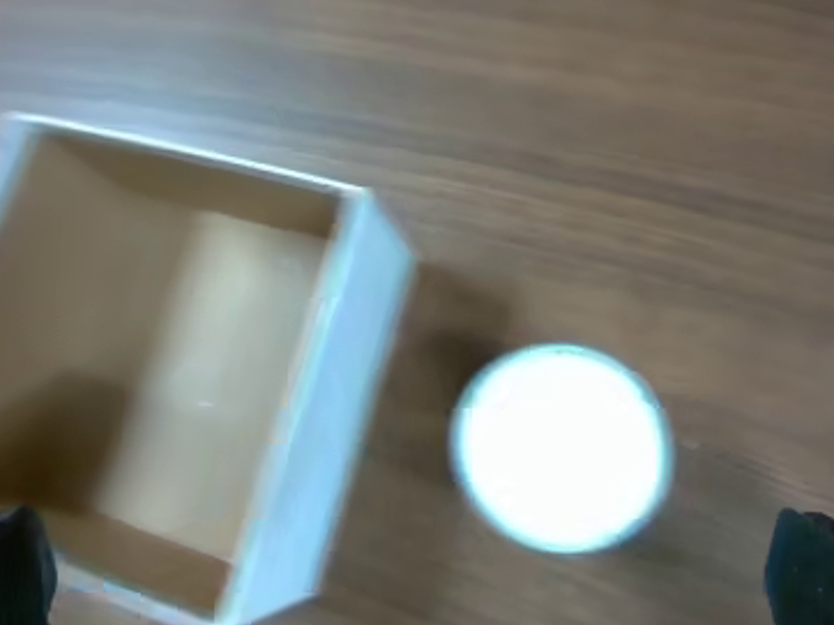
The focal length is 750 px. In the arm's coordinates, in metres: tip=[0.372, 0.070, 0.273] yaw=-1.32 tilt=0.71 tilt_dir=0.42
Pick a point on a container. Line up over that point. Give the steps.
Container: pixel (137, 386)
Where the gripper would land: (504, 496)
Gap right in the picture ≈ -0.209 m
Gap up in the picture ≈ 0.054 m
Picture right, in the arm's axes = (cos(yaw), sin(yaw)) = (cos(-1.32), sin(-1.32)) = (0.248, -0.969)
Picture up, in the arm's axes = (-sin(yaw), cos(yaw)) = (0.969, 0.248)
Move = gap right · picture right + gap up · picture up = -0.209 · (0.248, -0.969) + 0.054 · (0.969, 0.248) = (0.000, 0.216) m
New position = tip + move = (0.372, 0.070) + (0.000, 0.216) = (0.372, 0.286) m
Distance to move = √(0.000² + 0.216²) = 0.216 m
Lined up already (within 0.02 m)? 0.216 ≥ 0.02, so no
